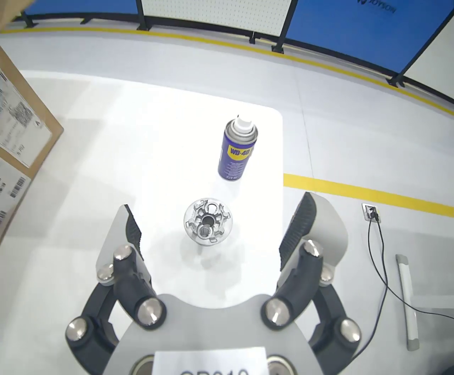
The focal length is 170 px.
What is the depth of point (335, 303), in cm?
7.4
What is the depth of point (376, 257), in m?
0.902
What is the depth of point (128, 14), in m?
1.696
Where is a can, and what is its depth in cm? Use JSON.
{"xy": [240, 133], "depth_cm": 21.1}
